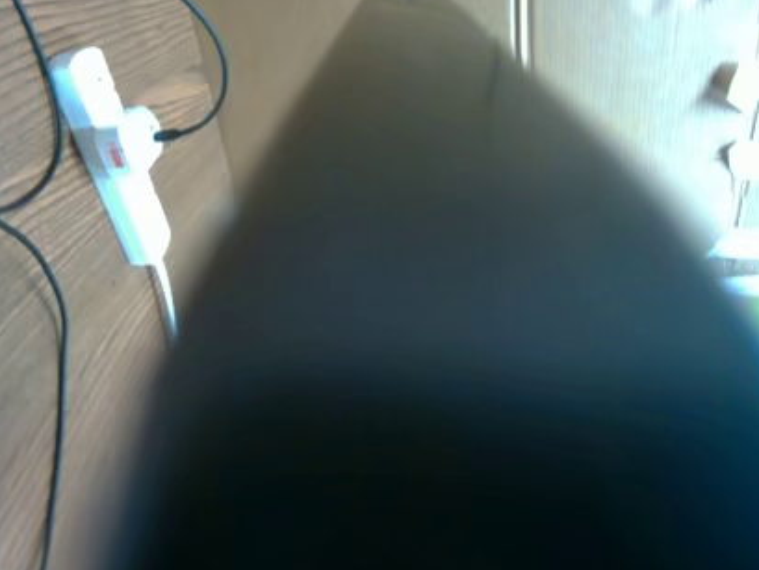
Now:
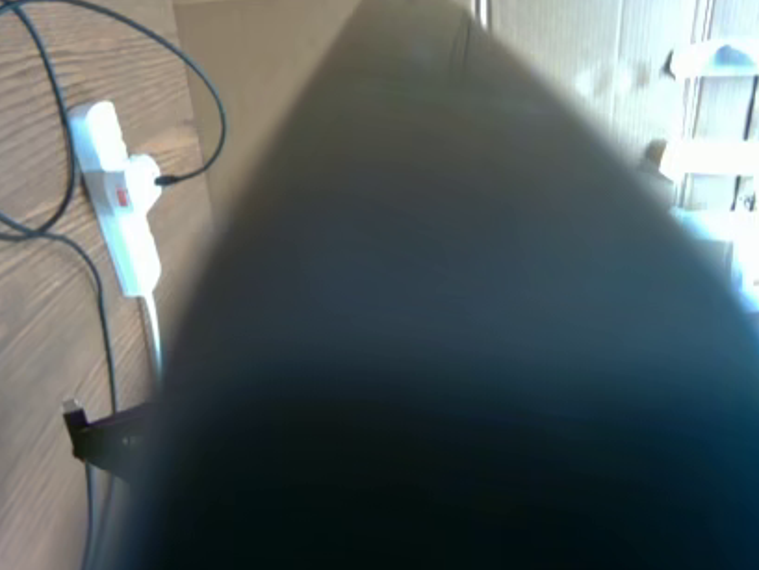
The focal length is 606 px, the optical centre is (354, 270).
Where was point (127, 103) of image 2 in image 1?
[121, 48]
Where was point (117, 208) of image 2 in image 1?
[113, 170]
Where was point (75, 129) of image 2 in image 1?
[57, 80]
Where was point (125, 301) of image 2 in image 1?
[132, 270]
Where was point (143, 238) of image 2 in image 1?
[147, 201]
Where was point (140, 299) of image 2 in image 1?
[149, 268]
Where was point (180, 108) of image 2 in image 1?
[186, 52]
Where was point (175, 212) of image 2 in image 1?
[185, 168]
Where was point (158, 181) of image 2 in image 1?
[158, 136]
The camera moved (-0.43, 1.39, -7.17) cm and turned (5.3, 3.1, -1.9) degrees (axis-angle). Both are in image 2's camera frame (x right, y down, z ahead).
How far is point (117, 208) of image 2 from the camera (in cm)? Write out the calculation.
Same point in image 1: (113, 170)
Lens distortion: small
Without the rotation = (113, 170) rotated by (-5.3, -3.1, 1.9) degrees = (80, 217)
Parallax in x = 80 − 117 = -37 px
Pixels from centre = 80 − 354 = -274 px
Depth = (focal length × move right − pixels from centre × move ahead) ÷ parallax = (606 × (-0.43) − (-274) × (-7.17)) ÷ (-37) = (-260.58 − 1964.58) ÷ (-37) = -2225.16 ÷ (-37) = 60.1 cm
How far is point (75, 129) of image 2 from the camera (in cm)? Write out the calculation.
Same point in image 1: (57, 80)
Lens distortion: small
Without the rotation = (57, 80) rotated by (-5.3, -3.1, 1.9) degrees = (29, 125)
Parallax in x = 29 − 75 = -46 px
Pixels from centre = 29 − 354 = -325 px
Depth = (focal length × move right − pixels from centre × move ahead) ÷ parallax = (606 × (-0.43) − (-325) × (-7.17)) ÷ (-46) = (-260.58 − 2330.25) ÷ (-46) = -2590.83 ÷ (-46) = 56.3 cm
